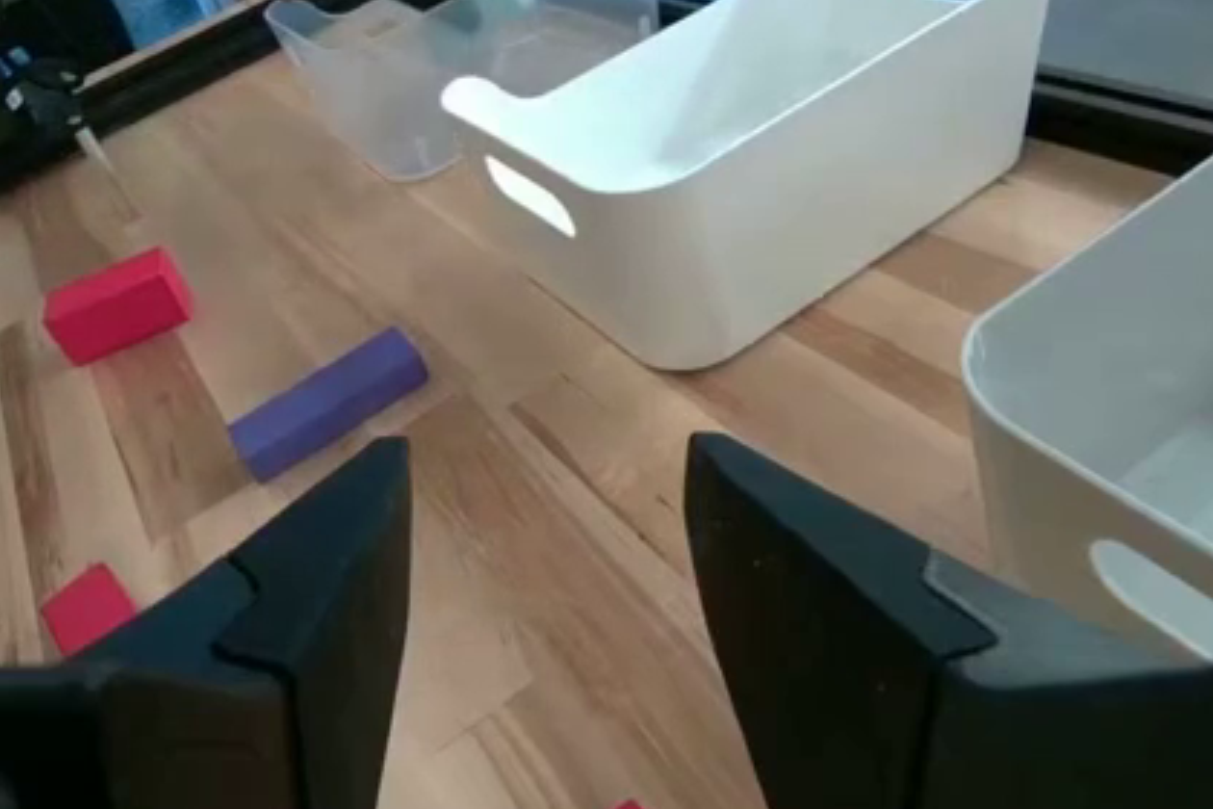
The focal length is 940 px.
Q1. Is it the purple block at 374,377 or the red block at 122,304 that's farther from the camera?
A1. Probably the red block.

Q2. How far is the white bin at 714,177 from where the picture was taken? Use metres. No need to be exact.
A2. About 0.27 metres from the camera.

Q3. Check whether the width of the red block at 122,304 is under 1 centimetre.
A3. no

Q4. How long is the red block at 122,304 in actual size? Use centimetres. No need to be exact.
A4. 6 centimetres or so.

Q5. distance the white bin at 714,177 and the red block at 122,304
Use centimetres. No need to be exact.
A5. 29 centimetres

